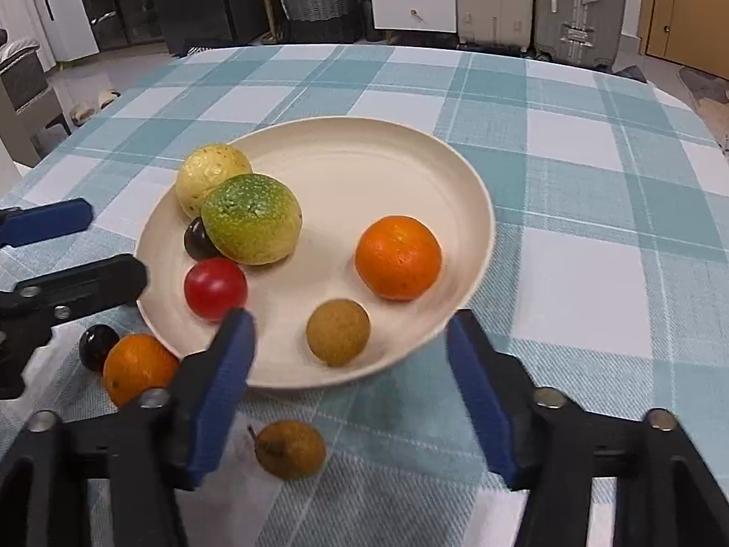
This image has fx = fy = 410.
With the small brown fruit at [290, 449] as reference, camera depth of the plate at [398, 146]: farther.
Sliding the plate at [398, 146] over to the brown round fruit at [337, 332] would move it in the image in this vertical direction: down.
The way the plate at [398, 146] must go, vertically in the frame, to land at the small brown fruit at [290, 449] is down.
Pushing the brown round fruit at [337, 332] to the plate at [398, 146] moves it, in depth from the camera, farther
